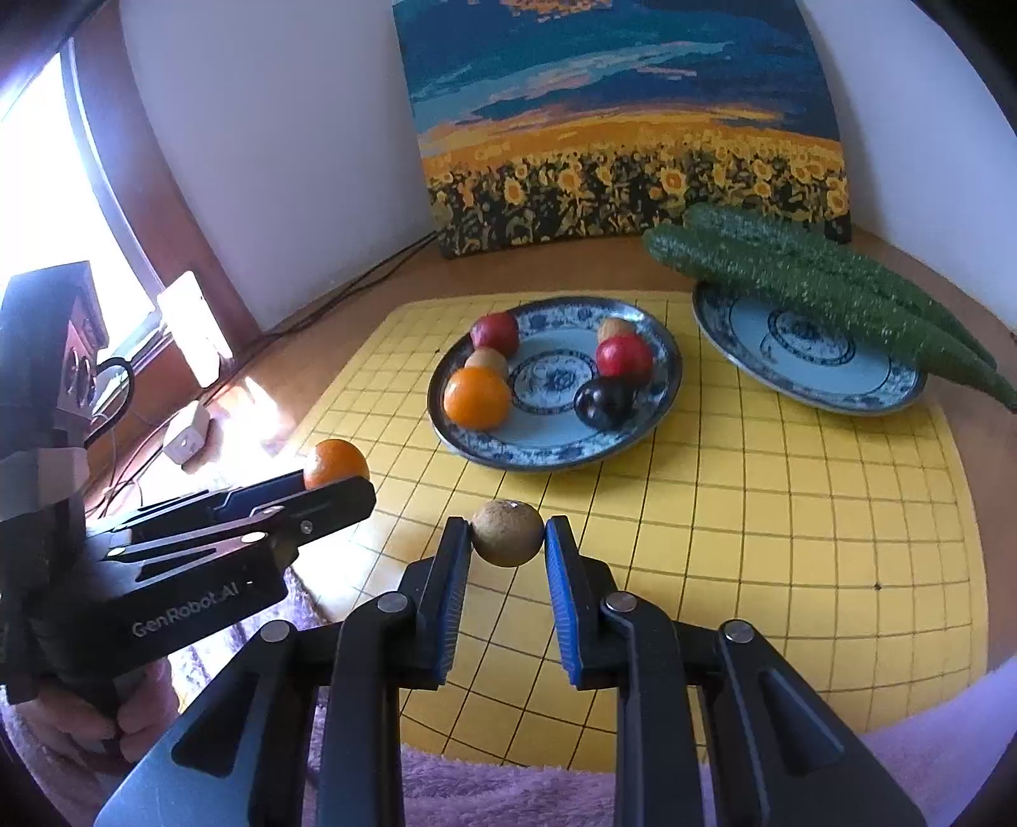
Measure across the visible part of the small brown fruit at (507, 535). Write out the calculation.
Actual size ≈ 2.1 cm
Edge pixels: (507, 500), (507, 567)
Size in the image = 567 - 500 = 67 px
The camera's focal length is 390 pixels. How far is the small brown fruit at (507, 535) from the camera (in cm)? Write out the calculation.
Depth = focal length · actual size / size in the image = 390 · 2.1 / 67 = 12.2 cm
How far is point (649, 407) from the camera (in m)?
0.19
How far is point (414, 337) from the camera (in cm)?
32.0
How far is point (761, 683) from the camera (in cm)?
5.0
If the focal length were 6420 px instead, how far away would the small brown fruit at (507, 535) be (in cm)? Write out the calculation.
Depth = focal length · actual size / size in the image = 6420 · 2.1 / 67 = 201.2 cm
